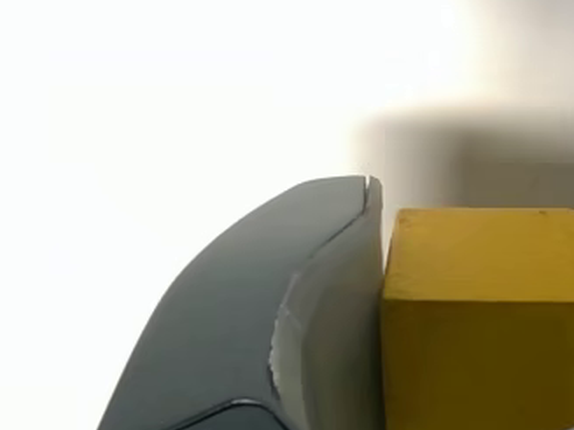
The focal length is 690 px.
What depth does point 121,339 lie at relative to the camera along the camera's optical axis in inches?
10.11

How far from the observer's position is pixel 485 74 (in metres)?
0.181

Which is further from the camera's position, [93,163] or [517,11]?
[93,163]

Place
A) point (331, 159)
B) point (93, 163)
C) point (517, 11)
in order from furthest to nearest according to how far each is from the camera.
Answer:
1. point (93, 163)
2. point (331, 159)
3. point (517, 11)

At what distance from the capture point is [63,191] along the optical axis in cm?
23.3

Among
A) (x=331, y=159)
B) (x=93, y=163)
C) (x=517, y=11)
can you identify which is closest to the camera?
(x=517, y=11)

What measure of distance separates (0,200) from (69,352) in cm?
6.3

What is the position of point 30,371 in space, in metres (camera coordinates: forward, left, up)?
(0.276, 0.098, -0.061)

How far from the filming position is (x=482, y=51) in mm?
179

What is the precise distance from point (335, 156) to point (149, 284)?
8.3cm

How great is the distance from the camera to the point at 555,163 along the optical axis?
18.7 cm

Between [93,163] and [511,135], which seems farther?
[93,163]

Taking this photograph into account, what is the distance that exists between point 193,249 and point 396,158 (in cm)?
7.5

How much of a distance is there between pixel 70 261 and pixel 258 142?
0.084 m

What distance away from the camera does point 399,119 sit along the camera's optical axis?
0.193 metres

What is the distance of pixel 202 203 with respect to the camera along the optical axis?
8.75 inches

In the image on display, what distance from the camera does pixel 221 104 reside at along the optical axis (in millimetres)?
205

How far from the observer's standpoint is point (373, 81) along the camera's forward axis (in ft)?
0.625

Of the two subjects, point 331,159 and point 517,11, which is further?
point 331,159

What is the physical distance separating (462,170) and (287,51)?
0.060 meters

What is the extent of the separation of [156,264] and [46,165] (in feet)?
0.153

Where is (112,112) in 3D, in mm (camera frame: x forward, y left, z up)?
(216, 51, 30)

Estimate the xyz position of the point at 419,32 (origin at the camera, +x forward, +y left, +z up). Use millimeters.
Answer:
(181, -36, 49)
